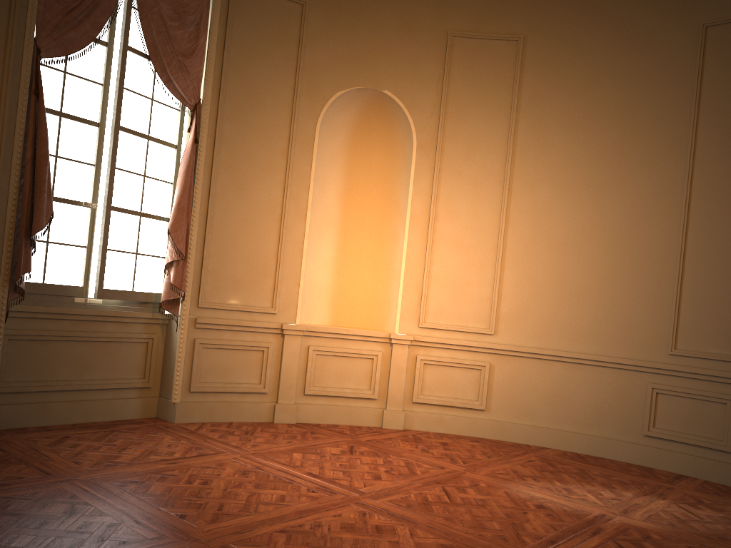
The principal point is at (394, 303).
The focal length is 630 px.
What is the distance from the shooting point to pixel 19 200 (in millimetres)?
4310

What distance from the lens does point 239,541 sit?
2.90 metres

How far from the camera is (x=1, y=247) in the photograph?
13.6ft

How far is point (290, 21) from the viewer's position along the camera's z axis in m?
5.62

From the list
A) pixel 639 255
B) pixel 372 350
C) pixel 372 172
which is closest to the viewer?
pixel 639 255

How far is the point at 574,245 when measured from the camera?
18.9 ft

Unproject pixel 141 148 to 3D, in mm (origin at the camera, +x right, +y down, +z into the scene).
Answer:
(-2025, -1237, 5066)

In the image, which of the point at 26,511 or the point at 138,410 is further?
the point at 138,410

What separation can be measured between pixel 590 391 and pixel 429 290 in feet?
5.62

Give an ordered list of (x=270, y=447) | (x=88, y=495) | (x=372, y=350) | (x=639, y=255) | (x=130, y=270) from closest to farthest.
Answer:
(x=88, y=495), (x=270, y=447), (x=130, y=270), (x=639, y=255), (x=372, y=350)

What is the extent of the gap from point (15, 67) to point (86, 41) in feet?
1.96

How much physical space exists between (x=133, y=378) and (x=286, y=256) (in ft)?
5.39

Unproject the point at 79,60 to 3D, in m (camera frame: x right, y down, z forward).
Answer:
(-2.35, -1.81, 4.71)

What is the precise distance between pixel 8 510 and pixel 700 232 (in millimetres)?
5155

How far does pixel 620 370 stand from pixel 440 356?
5.27 ft

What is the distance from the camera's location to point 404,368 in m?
5.92

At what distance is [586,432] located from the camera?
5650 millimetres

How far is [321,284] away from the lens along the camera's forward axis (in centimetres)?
621

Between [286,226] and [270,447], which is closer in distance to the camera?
[270,447]

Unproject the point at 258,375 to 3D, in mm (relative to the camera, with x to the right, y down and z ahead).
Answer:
(-1212, 643, 5612)

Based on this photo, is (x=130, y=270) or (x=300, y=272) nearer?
(x=130, y=270)

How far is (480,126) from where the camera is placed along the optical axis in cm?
598

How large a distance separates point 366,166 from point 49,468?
12.9 ft
